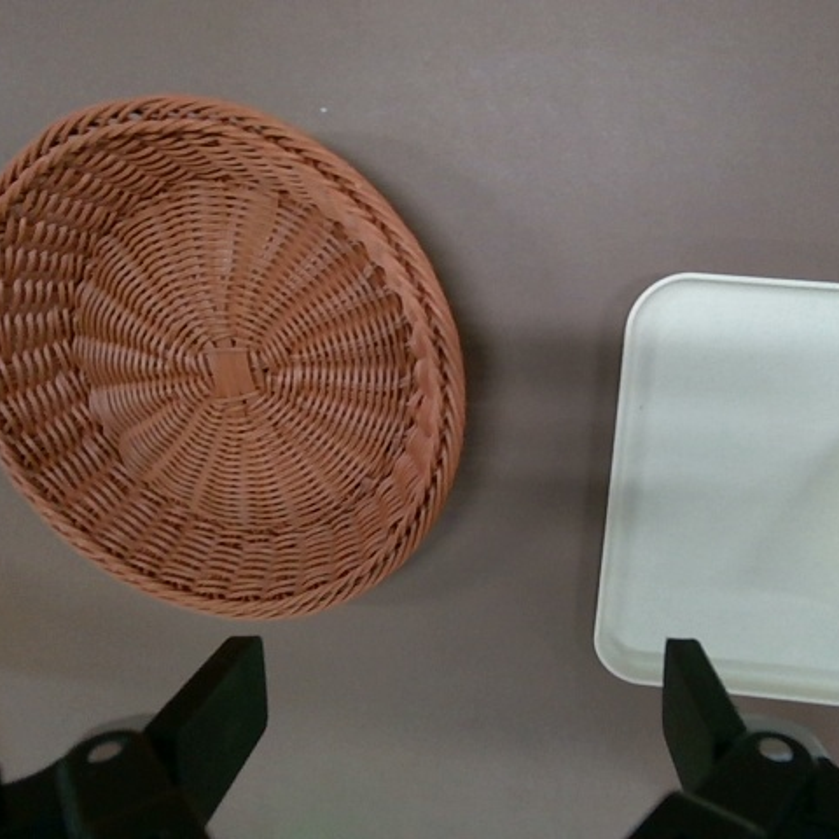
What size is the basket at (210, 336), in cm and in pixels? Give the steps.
True size: about 28.7 cm
Edges: (15, 159), (409, 553)
Size in the image = sqrt((409 - 15)^2 + (553 - 159)^2) = 557 px
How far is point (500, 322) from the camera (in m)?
0.397
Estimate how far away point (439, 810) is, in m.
0.511
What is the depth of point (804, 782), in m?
0.096
